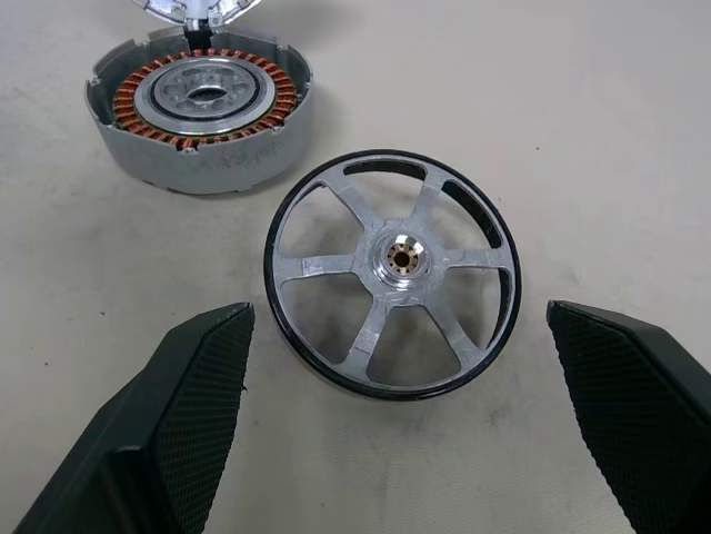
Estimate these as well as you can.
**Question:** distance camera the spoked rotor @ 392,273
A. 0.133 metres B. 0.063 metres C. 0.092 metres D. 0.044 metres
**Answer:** A. 0.133 metres

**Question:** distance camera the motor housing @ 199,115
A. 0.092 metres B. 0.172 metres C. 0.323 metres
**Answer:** B. 0.172 metres

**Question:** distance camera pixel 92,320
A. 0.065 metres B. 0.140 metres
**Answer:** B. 0.140 metres

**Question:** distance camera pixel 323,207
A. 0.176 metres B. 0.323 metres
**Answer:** A. 0.176 metres

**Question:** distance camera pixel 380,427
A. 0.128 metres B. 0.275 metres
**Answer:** A. 0.128 metres

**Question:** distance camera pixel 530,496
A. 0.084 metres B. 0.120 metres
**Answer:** B. 0.120 metres

